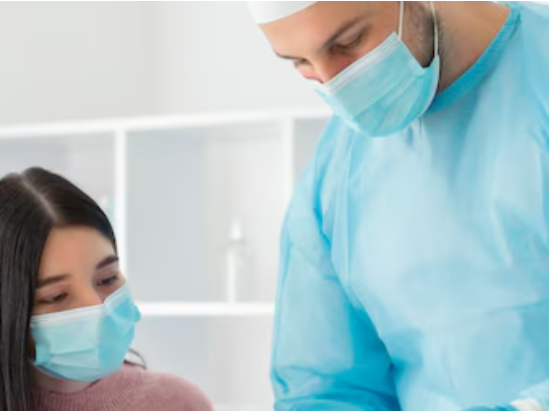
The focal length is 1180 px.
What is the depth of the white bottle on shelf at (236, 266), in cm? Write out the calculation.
Opposite edges: (237, 220), (232, 302)
Actual size ~ 18.8 cm
Apparent size = sqrt((237 - 232)**2 + (302 - 220)**2) = 82 px
Distance = focal length * actual size / apparent size = 1180 * 18.8 / 82 = 270.5 cm
